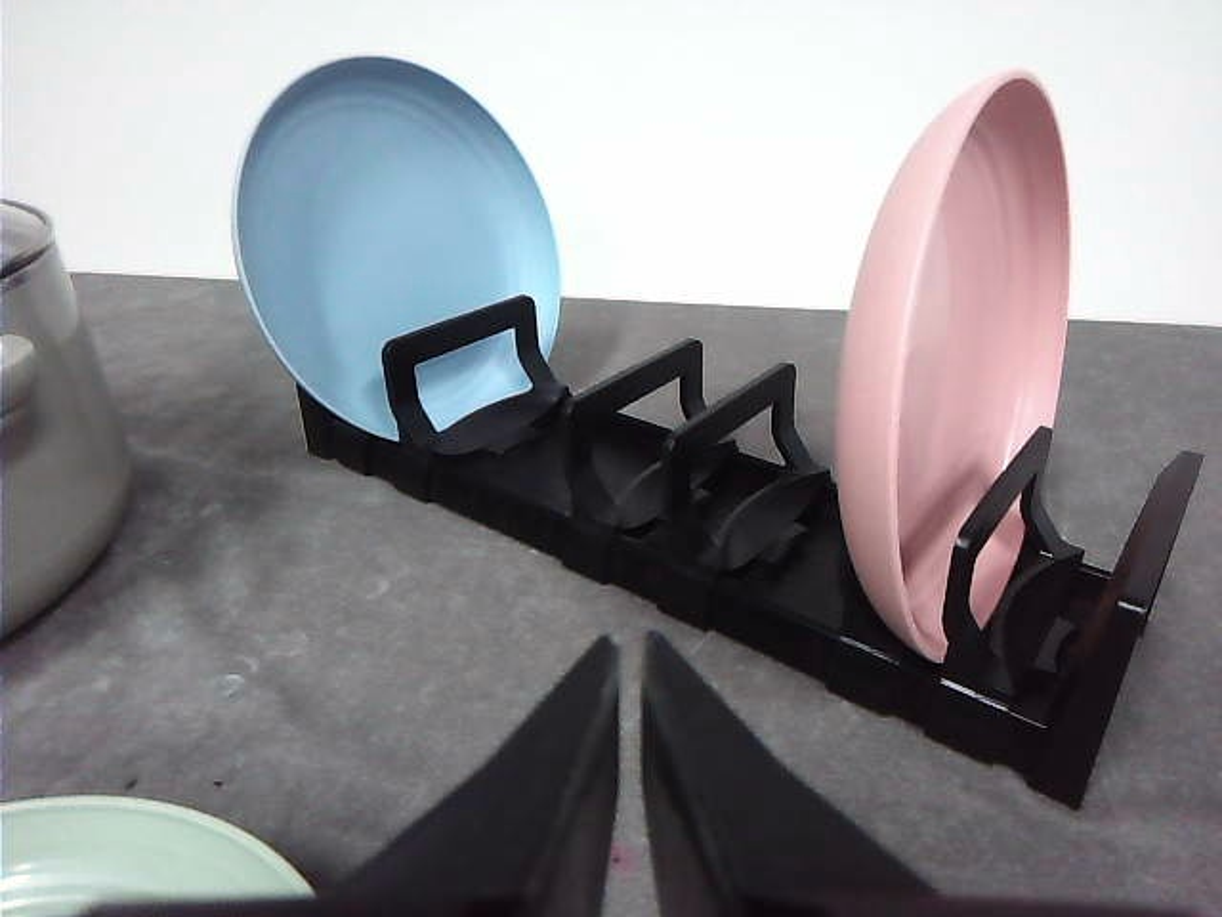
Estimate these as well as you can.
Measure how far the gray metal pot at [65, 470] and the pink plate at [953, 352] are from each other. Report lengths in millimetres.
346 mm
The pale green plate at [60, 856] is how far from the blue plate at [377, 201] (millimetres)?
332 mm
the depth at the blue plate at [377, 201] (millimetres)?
460 mm
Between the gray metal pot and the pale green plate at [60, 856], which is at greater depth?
the gray metal pot
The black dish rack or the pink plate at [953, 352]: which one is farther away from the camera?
the black dish rack
